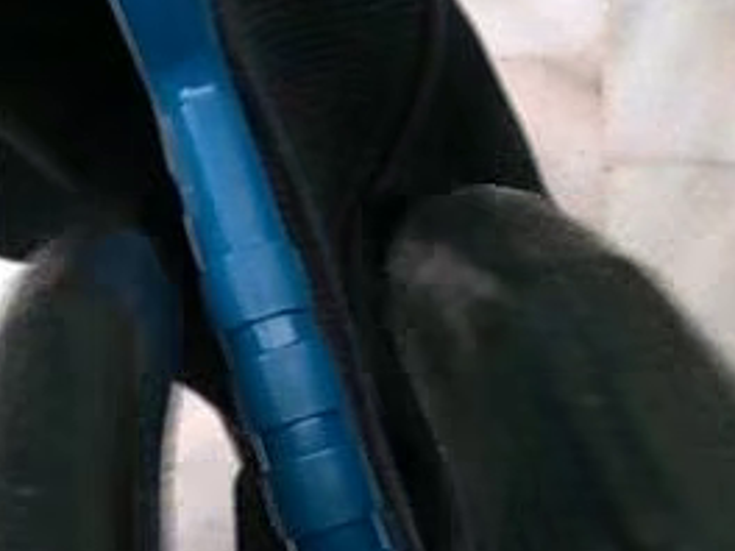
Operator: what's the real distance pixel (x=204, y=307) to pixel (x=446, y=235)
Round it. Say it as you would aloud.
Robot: Three centimetres
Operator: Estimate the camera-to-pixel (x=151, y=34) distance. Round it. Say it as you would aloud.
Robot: Ten centimetres
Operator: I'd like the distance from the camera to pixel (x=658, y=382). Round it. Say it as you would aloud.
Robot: Seven centimetres
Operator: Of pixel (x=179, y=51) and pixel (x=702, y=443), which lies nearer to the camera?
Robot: Pixel (x=702, y=443)
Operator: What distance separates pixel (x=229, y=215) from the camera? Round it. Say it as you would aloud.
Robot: Ten centimetres
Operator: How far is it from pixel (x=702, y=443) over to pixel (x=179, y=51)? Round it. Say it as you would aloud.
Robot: Six centimetres
